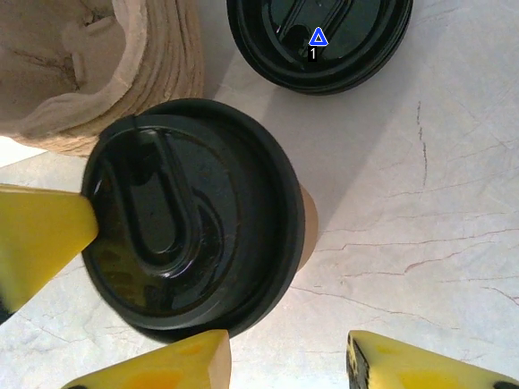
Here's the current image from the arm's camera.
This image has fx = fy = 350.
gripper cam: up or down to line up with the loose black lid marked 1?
Up.
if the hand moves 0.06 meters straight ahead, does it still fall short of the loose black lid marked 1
Yep.
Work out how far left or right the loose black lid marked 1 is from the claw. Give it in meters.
0.016 meters to the right.
